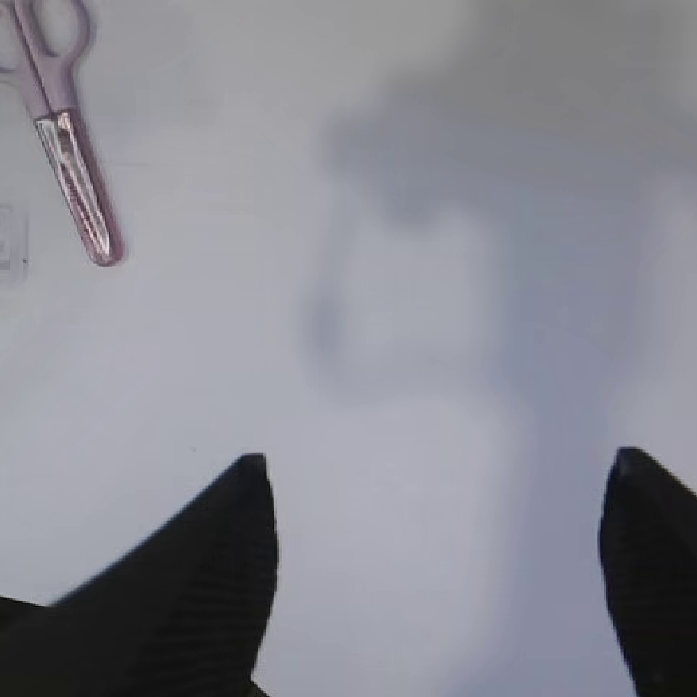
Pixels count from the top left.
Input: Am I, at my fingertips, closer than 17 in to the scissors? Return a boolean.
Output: True
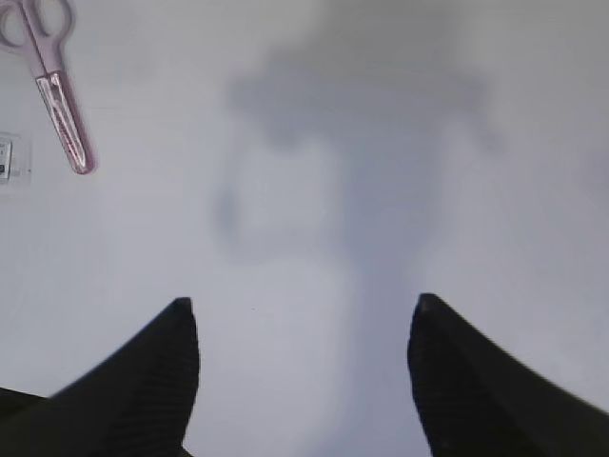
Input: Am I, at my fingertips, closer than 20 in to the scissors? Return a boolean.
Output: True
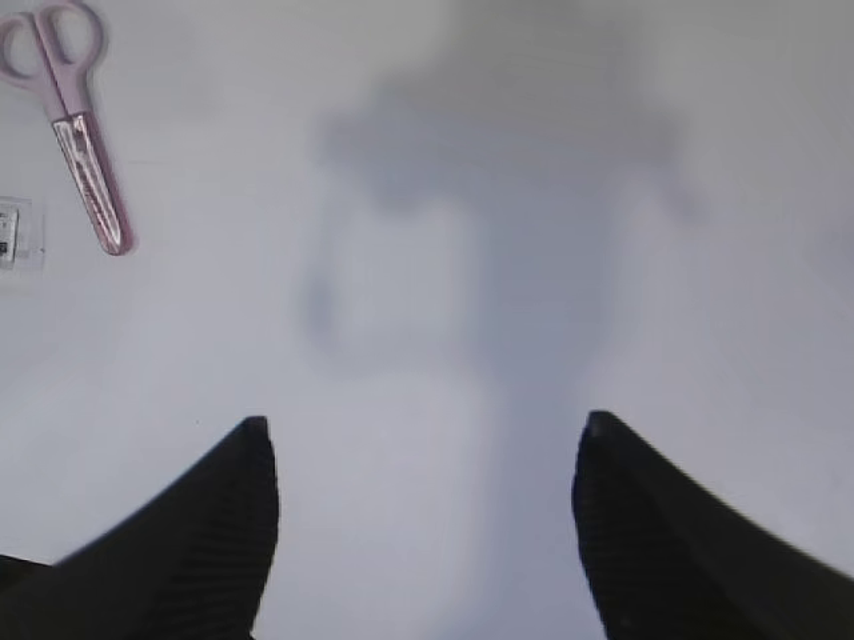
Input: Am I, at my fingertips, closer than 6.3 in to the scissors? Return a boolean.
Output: False
